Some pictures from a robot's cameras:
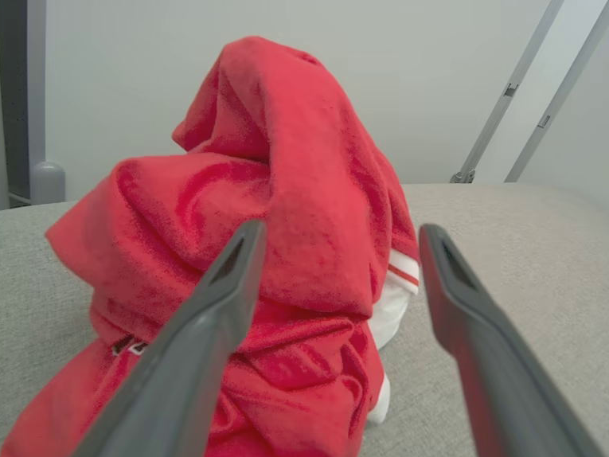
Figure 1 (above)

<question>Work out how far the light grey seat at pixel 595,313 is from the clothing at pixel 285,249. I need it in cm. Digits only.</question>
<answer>39</answer>
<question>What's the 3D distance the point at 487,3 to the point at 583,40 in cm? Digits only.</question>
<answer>36</answer>
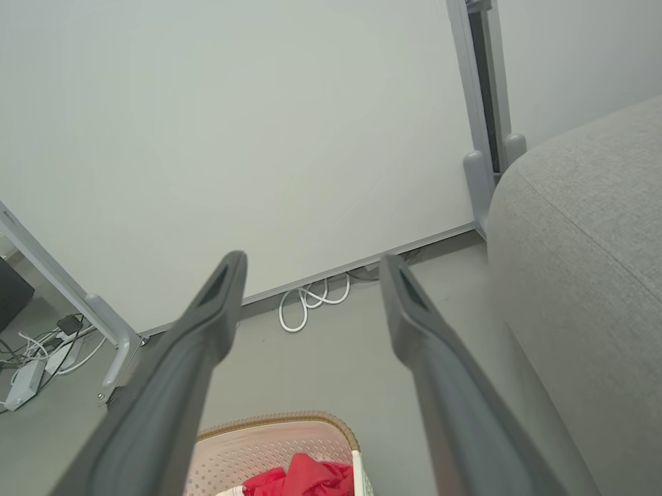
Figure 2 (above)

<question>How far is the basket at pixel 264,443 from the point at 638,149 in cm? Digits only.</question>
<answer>55</answer>
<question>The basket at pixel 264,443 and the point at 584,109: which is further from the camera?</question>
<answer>point at 584,109</answer>
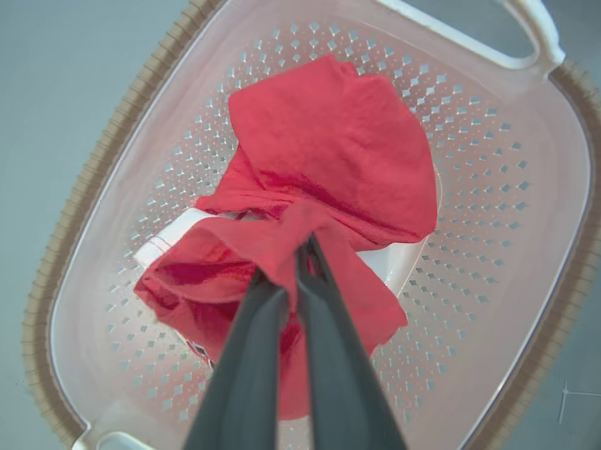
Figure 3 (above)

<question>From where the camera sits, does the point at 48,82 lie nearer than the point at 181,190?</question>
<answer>No.</answer>
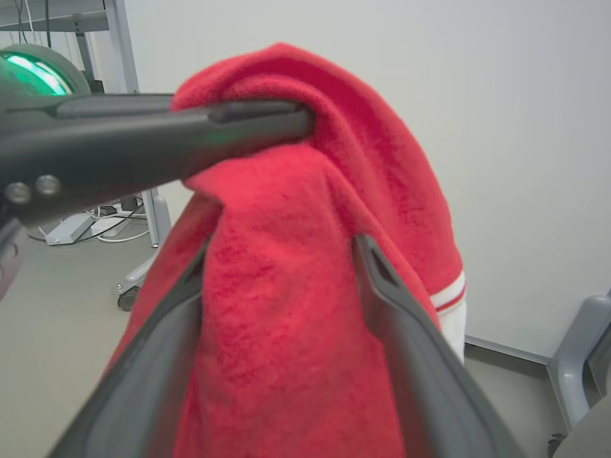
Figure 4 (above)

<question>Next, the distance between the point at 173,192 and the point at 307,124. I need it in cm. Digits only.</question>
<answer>76</answer>
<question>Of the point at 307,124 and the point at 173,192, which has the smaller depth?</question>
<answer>point at 307,124</answer>
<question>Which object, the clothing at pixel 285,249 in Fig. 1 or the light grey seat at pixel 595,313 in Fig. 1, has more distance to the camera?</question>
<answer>light grey seat</answer>
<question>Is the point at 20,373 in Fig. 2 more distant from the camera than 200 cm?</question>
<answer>No.</answer>
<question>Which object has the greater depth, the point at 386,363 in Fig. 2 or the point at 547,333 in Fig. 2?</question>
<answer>point at 386,363 in Fig. 2</answer>
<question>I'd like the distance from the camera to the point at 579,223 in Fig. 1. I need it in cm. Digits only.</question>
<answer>60</answer>
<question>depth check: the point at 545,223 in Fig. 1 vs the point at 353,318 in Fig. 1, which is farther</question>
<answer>point at 545,223 in Fig. 1</answer>
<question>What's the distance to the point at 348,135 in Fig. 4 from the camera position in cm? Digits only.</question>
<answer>10</answer>
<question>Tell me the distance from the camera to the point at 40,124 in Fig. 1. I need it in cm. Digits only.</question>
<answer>52</answer>
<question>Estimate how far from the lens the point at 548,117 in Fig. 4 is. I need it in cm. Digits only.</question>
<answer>44</answer>
